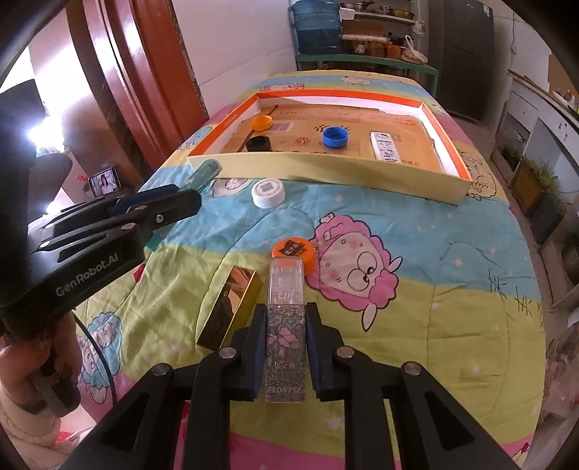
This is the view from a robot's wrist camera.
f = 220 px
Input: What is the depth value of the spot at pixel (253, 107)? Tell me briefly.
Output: 0.332 m, roughly.
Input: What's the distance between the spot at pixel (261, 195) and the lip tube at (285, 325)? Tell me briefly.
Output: 0.122 m
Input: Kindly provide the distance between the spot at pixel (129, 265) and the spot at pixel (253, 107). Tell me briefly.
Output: Roughly 0.365 m in a straight line.
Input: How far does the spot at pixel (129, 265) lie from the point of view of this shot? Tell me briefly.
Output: The spot at pixel (129, 265) sits about 0.081 m away.
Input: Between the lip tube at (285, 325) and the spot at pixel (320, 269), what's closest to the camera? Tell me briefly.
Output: The lip tube at (285, 325) is the nearer one.
